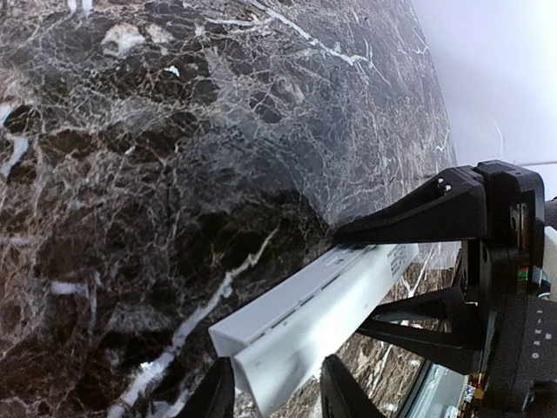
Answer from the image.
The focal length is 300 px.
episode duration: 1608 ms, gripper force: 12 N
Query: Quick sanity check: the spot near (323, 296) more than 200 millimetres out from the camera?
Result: Nope.
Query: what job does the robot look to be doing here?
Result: handling a white box-like object
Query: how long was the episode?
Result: 1608 ms
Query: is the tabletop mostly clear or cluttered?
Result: mostly clear
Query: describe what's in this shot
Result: Black gripper fingers from two sides are at a long white box-like object over a dark brown marble surface with white veins.
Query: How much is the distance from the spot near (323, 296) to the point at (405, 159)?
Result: 210 millimetres.
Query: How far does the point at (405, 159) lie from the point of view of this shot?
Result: 267 millimetres.
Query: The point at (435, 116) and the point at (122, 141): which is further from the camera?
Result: The point at (435, 116).
